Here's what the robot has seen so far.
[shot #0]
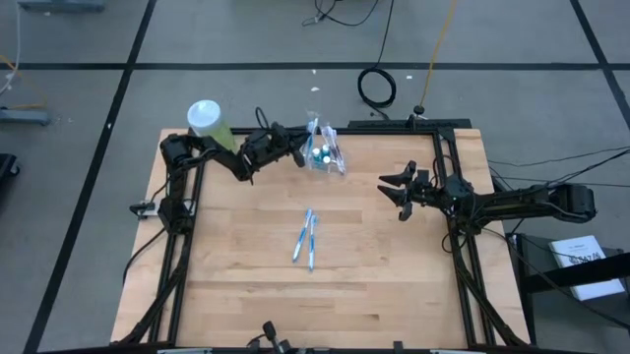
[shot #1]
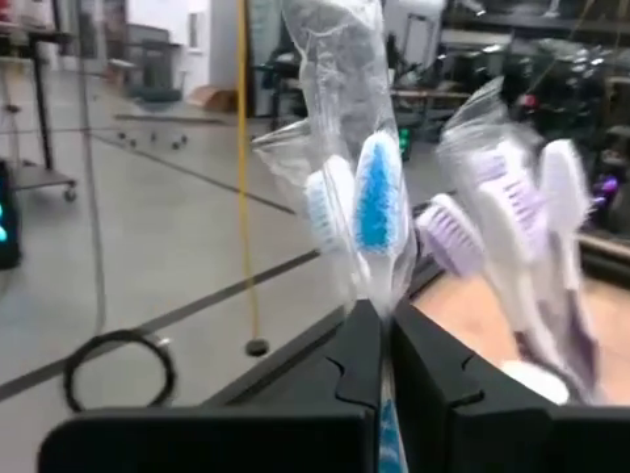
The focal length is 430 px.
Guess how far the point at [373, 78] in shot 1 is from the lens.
0.09 metres.
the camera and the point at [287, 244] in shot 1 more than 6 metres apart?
Nope.
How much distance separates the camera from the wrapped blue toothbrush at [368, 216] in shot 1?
0.09 metres.
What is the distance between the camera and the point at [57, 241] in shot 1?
2.05 metres.
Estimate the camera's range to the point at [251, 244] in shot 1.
2.24 metres.
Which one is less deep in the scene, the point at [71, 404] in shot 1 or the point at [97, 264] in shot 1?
The point at [71, 404] in shot 1.
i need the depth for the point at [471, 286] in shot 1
0.38 metres.
